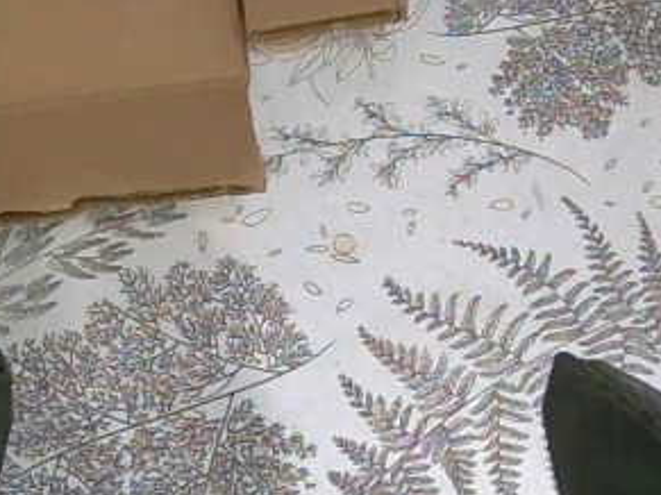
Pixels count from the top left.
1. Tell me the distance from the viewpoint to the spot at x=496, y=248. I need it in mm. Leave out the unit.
349
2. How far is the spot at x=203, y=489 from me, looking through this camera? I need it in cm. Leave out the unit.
32.4
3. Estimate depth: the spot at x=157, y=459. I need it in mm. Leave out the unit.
324
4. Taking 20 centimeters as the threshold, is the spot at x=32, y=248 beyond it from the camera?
Yep.
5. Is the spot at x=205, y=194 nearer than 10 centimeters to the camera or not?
Nope.
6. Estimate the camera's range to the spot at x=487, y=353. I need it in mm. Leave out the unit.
342
